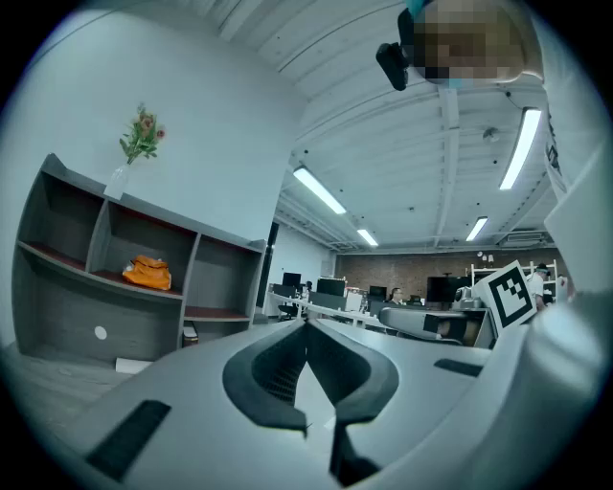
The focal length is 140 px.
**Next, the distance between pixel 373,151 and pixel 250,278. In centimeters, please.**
About 213.0 centimeters, straight-line.

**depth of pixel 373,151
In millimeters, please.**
About 1674 millimeters from the camera.

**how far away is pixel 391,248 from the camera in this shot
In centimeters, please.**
476.8 centimeters from the camera.

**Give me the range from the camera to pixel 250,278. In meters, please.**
Its depth is about 0.598 meters.

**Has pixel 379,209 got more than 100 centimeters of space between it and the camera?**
Yep

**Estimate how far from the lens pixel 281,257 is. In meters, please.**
Maybe 4.089 meters.

